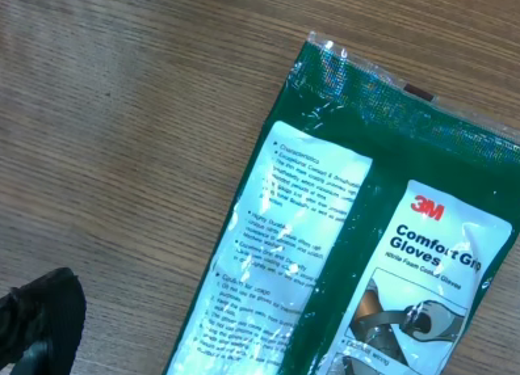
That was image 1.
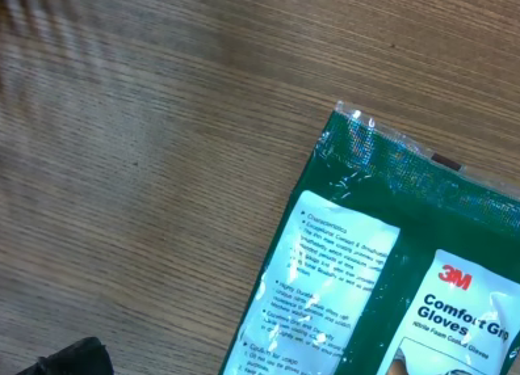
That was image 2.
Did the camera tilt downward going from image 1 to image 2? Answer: No.
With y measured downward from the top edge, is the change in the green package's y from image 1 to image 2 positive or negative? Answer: Positive.
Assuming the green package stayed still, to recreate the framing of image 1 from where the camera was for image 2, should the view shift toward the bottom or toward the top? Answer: Toward the bottom.
